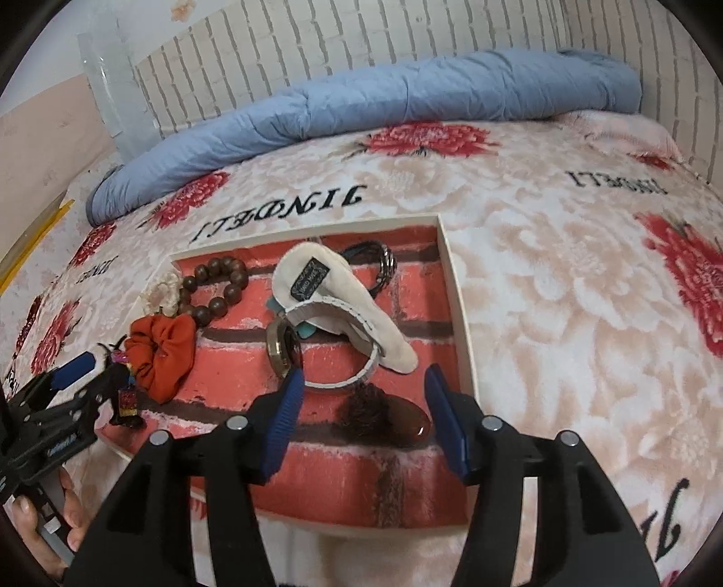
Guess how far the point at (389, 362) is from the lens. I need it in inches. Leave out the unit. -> 6.9
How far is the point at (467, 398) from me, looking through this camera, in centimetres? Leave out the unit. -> 9.1
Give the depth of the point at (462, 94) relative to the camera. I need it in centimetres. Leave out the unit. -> 48.7
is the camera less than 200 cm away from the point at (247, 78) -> yes
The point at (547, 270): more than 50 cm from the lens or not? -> no
